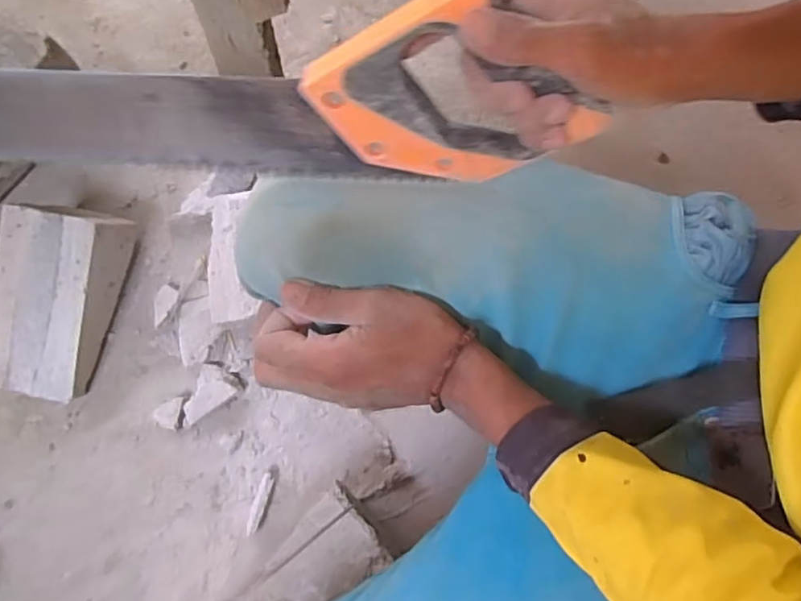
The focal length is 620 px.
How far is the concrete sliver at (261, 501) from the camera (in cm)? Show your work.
Opposite edges: (272, 467), (250, 536)
Physical size ≈ 7.7 cm
Size in pixels = √((272 - 250)² + (536 - 467)²) = 72 px
Distance = focal length × physical size / size in pixels = 620 × 7.7 / 72 = 66.3 cm
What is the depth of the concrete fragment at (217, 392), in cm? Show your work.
Opposite edges: (217, 365), (187, 428)
Physical size ≈ 7.9 cm
Size in pixels = √((217 - 187)² + (428 - 365)²) = 70 px
Distance = focal length × physical size / size in pixels = 620 × 7.9 / 70 = 70.0 cm
